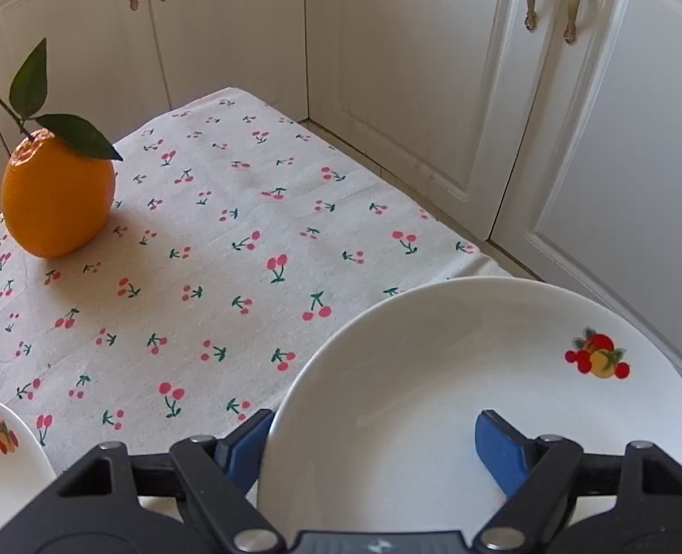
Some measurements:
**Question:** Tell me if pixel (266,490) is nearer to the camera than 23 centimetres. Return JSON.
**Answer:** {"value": true}

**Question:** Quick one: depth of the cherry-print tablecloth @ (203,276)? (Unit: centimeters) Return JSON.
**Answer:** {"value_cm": 22.0}

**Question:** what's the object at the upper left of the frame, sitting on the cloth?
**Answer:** an orange with leaves

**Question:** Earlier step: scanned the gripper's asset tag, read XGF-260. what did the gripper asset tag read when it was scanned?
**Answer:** XGF-260

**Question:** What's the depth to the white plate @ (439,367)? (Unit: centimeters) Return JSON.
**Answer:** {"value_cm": 15.9}

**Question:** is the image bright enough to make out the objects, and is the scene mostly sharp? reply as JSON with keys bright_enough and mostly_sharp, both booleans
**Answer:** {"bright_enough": true, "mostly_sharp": true}

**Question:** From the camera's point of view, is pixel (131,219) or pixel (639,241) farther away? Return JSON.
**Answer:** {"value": "pixel (639,241)"}

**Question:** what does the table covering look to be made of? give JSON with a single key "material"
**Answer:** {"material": "fabric"}

